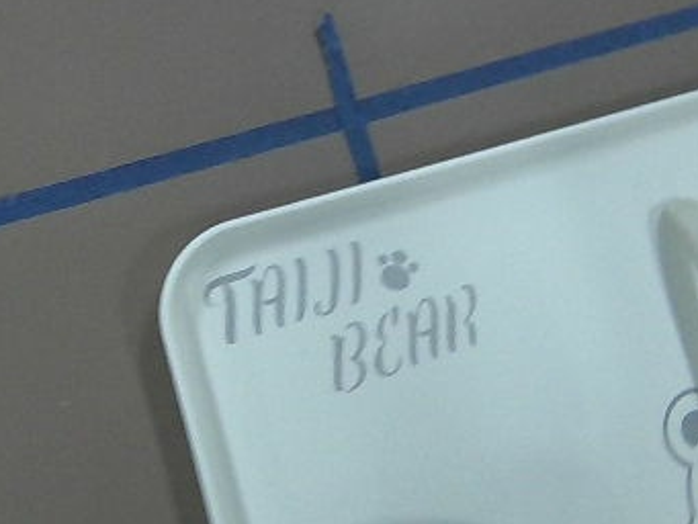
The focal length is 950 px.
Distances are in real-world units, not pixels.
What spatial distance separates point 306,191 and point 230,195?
0.03 m

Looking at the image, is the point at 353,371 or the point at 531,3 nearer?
the point at 353,371

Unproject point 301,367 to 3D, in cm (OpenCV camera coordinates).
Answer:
(-1.8, 3.9, 35.6)

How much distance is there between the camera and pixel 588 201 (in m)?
0.41

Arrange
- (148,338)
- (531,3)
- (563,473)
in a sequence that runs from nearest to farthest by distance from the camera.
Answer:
(148,338) < (563,473) < (531,3)

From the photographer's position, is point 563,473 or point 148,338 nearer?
point 148,338

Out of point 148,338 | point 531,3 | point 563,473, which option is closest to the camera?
point 148,338

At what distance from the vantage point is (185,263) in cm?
33.7

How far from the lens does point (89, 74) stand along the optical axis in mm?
348

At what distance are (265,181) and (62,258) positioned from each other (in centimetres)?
8.2

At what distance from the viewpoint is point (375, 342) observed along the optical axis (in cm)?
36.7

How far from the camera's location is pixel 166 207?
0.35 meters

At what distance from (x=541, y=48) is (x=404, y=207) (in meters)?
0.10

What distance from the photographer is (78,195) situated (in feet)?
1.12

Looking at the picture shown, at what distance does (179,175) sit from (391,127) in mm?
89

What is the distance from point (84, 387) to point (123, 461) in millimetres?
30

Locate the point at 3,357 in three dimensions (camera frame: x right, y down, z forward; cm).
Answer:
(-12.1, 3.3, 32.8)

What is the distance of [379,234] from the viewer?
0.37 m

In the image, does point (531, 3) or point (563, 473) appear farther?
point (531, 3)

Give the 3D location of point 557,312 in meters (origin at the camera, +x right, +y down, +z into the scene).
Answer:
(0.084, 0.020, 0.393)

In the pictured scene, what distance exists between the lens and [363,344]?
36.6cm

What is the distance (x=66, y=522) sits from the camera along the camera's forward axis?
1.077ft

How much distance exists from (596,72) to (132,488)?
25.7 cm
